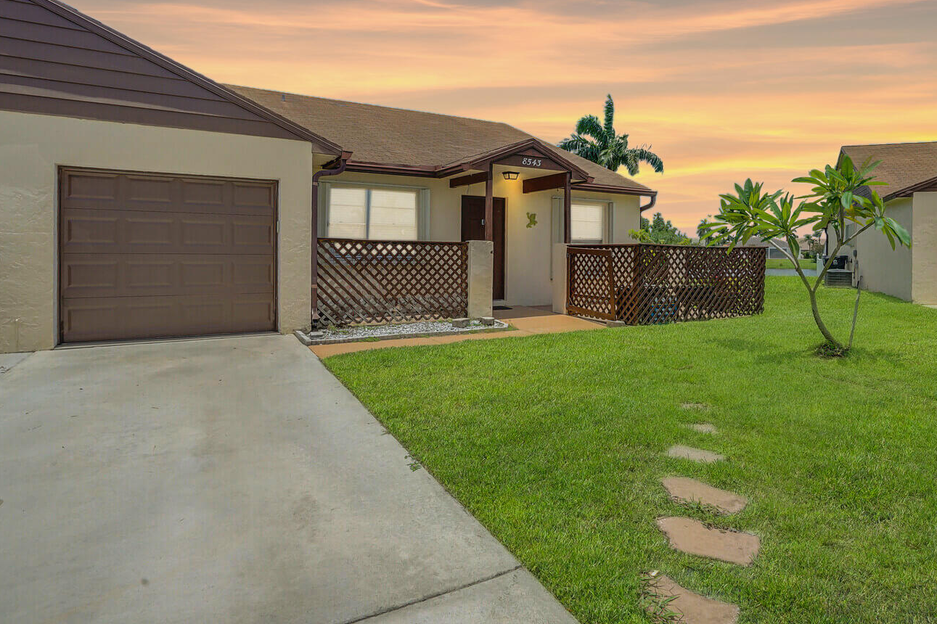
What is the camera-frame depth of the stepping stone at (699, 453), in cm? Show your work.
Edges: (668, 449), (723, 459)
Actual size across the view ≈ 40.4 cm
Size in the image = √((723 − 668)² + (459 − 449)²) = 56 px
Focal length ≈ 540 px
Distance from the camera = focal length × actual size ÷ size in the image = 540 × 40.4 ÷ 56 = 389.6 cm
